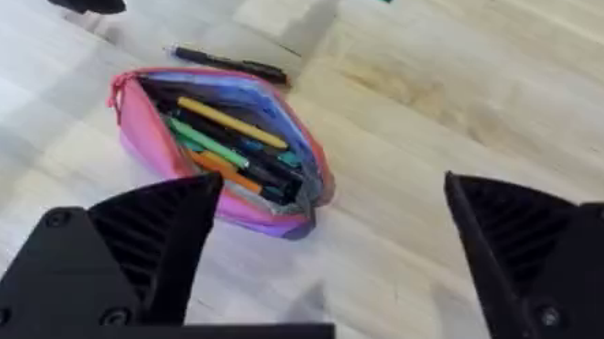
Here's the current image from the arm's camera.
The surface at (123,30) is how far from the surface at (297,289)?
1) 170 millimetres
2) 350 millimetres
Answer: 2)
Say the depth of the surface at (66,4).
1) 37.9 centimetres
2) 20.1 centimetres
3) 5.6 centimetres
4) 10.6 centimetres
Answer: 1)
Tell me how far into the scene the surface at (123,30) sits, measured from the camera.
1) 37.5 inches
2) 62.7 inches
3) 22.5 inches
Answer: 3)
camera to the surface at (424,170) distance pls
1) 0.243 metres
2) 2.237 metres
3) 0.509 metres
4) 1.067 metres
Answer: 3)
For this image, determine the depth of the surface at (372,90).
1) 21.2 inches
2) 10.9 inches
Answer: 1)
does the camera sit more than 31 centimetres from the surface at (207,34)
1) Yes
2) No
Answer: 1)
